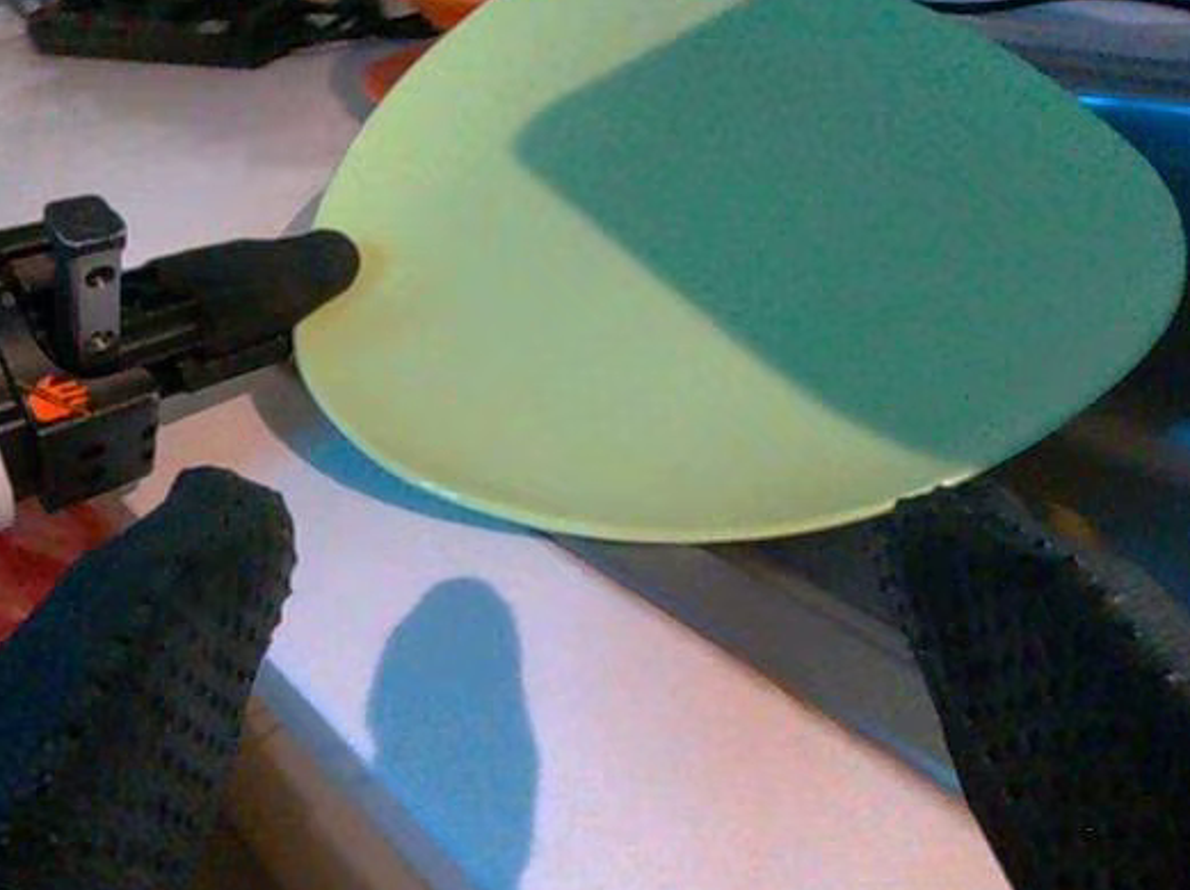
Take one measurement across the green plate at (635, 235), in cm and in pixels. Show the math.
Physical span ≈ 22.6 cm
Edges: (355, 146), (1108, 385)
Span in pixels = √((1108 - 355)² + (385 - 146)²) = 790 px
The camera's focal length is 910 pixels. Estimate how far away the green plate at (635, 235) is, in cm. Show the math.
Depth = focal length × physical span / span in pixels = 910 × 22.6 / 790 = 26.0 cm
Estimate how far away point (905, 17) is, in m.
0.272
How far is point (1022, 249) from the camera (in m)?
0.227
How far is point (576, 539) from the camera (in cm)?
22.3
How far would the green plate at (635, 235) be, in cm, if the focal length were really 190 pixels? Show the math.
Depth = focal length × physical span / span in pixels = 190 × 22.6 / 790 = 5.4 cm
